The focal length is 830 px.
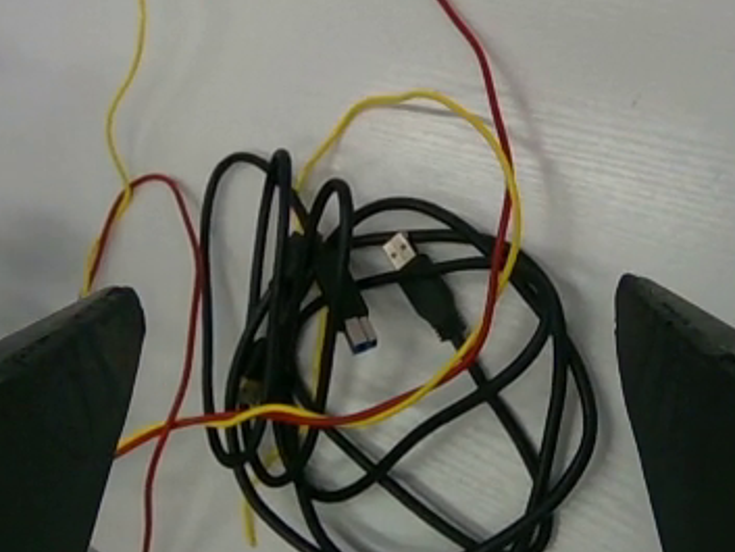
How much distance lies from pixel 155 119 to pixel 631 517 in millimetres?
301

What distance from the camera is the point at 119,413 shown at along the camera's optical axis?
142mm

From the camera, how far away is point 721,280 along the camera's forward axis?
28.7cm

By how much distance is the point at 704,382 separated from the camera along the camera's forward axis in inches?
4.17

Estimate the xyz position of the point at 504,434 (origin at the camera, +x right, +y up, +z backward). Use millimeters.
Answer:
(54, -61, -326)

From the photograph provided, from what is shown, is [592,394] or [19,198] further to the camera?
[19,198]

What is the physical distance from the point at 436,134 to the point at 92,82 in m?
0.22

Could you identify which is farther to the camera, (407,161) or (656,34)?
(407,161)

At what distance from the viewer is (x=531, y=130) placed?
1.069ft

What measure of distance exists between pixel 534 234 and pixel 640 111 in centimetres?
6.3

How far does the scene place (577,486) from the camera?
31.1 cm

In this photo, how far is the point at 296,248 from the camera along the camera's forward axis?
0.37m

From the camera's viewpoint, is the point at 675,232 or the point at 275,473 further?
the point at 275,473

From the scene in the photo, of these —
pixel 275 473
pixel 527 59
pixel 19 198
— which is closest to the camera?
pixel 527 59

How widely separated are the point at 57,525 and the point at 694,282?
0.780 feet

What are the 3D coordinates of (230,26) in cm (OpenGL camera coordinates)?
(-7.0, 12.7, -41.2)

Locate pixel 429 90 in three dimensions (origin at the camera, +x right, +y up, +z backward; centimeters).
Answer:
(2.7, 8.0, -35.1)

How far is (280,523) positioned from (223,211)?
0.15 metres

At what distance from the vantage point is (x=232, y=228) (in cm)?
40.5

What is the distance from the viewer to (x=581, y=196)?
0.31m

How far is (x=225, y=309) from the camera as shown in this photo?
40.4 centimetres

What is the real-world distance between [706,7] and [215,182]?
0.24 metres

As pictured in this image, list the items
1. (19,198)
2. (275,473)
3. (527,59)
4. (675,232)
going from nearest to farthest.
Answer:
(675,232)
(527,59)
(275,473)
(19,198)
